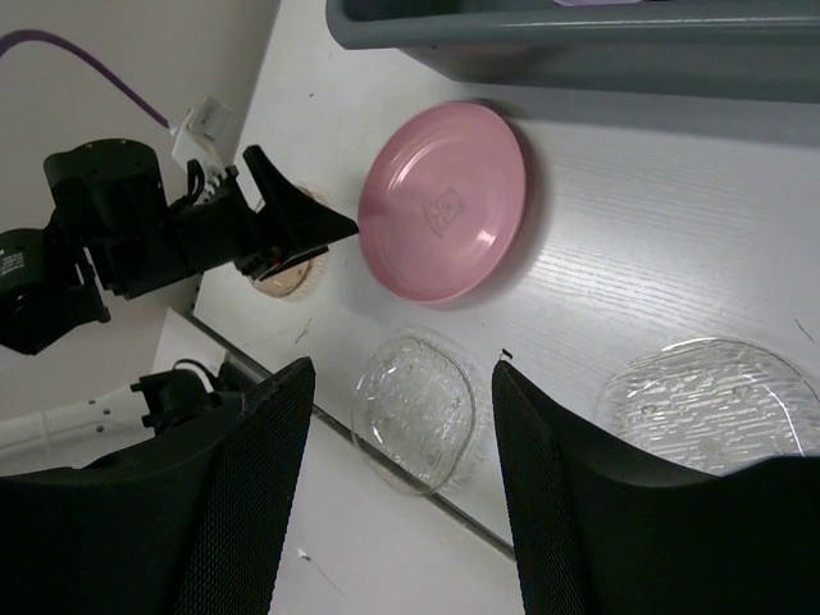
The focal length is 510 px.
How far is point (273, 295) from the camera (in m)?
0.652
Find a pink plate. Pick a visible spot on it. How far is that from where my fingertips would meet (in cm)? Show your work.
Where the fingertips would meet: pixel (401, 368), depth ~ 14.9 cm
Pink plate: pixel (445, 185), depth ~ 50.8 cm
Forward = object depth - fingertip depth = 50.8 - 14.9 = 35.9 cm
Right of the fingertips ~ 3.0 cm
Down from the fingertips ~ -13.9 cm
Straight-line distance = sqrt(forward**2 + right**2 + down**2) = sqrt(35.9**2 + 3.0**2 + (-13.9)**2) = 38.6 cm
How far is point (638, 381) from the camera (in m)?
0.378
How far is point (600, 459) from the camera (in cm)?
7.6
